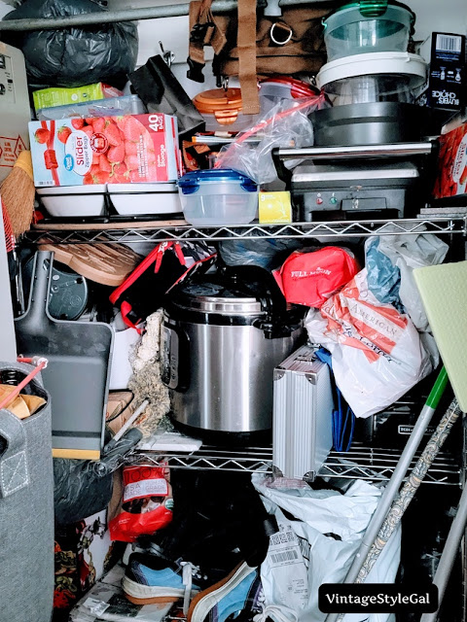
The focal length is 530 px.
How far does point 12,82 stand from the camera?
1494 millimetres

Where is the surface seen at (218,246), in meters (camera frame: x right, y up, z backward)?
(-0.05, 0.21, -1.69)

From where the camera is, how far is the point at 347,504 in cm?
134

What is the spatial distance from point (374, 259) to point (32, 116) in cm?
117

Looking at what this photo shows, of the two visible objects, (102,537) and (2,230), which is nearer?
(2,230)

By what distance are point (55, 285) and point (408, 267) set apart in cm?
92

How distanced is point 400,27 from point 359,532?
50.2 inches

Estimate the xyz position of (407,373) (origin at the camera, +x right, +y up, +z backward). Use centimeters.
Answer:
(41, -15, -127)

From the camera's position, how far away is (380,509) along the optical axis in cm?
127

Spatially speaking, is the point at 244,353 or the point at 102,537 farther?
the point at 102,537

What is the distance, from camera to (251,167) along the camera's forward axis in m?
1.35

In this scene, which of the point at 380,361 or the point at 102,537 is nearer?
the point at 380,361

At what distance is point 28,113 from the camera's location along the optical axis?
61.3 inches

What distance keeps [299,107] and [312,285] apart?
0.47 m

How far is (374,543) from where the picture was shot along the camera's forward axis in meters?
1.25

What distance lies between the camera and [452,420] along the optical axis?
120 centimetres

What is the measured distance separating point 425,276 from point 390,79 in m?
0.60

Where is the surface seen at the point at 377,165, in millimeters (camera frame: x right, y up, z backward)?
(343, 347, -1267)

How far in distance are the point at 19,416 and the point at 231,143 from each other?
0.85 m

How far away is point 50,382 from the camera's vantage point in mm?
1435

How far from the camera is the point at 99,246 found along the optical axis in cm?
160
